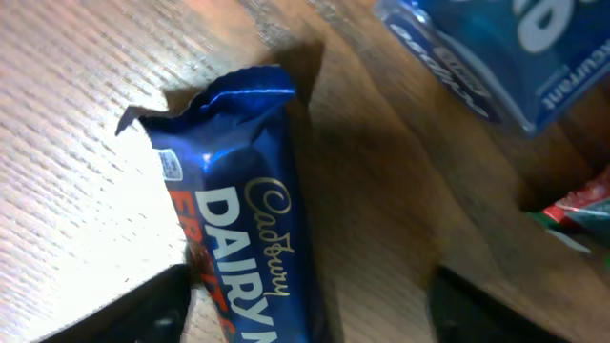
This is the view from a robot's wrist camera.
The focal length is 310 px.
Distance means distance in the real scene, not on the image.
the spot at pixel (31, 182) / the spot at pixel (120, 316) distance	0.057 m
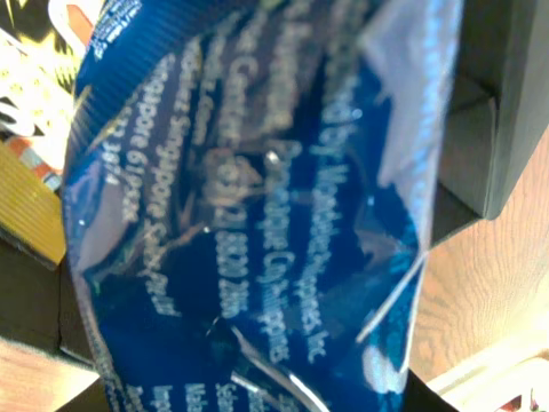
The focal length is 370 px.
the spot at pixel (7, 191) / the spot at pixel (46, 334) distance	0.052 m
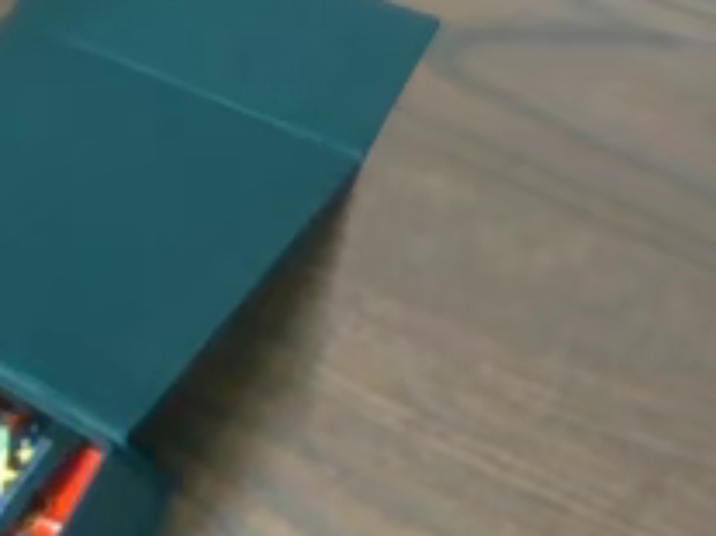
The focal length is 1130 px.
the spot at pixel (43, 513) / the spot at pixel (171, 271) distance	0.107 m
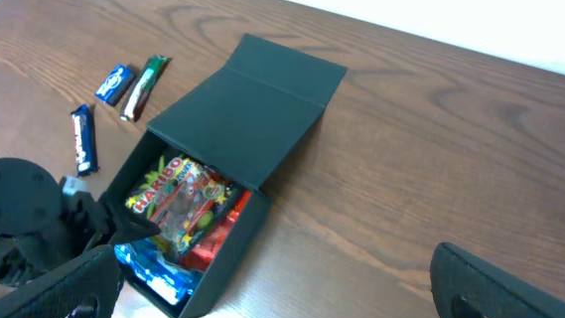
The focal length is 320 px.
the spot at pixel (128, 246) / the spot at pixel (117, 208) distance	0.106 m
